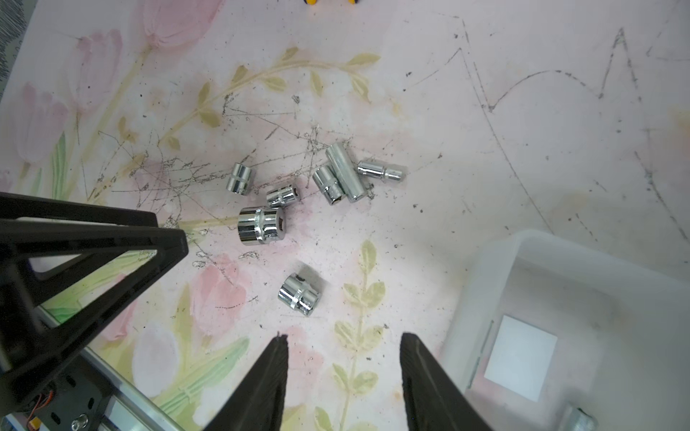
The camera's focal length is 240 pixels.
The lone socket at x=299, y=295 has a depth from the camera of 19.5 cm.
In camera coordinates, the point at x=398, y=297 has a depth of 19.9 cm.
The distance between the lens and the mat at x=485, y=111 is 19.4 cm.
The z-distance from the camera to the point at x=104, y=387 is 25.2 cm.
